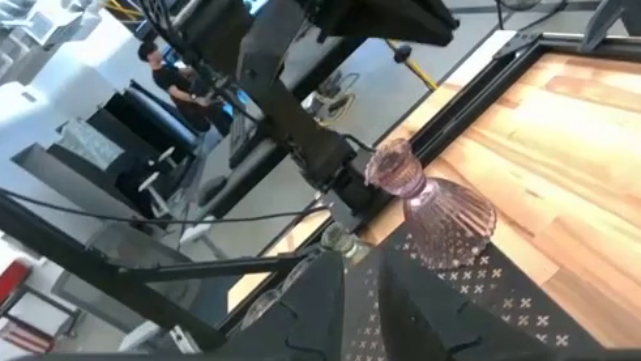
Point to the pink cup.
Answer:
(444, 216)

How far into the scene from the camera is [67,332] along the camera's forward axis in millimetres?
4952

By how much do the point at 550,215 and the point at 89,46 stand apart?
5442mm

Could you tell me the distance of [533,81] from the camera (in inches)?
24.84

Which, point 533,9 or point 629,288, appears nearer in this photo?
point 629,288

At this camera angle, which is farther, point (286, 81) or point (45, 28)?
point (45, 28)

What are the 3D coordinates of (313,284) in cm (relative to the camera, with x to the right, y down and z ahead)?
(-0.1, 2.0, 8.1)

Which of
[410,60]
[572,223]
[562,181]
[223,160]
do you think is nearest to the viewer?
[572,223]

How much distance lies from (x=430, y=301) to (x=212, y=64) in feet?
1.491

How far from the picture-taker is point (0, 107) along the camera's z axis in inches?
178.91

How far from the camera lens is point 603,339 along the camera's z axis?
1.093 ft

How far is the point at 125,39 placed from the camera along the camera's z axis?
4.946 meters

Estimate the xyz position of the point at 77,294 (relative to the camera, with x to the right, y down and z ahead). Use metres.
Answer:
(-1.048, 0.493, 1.811)

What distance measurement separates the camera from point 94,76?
4.848 m

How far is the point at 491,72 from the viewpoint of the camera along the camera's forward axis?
2.294ft

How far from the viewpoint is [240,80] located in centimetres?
23.2

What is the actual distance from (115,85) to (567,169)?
17.421 feet

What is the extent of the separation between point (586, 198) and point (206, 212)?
1006mm
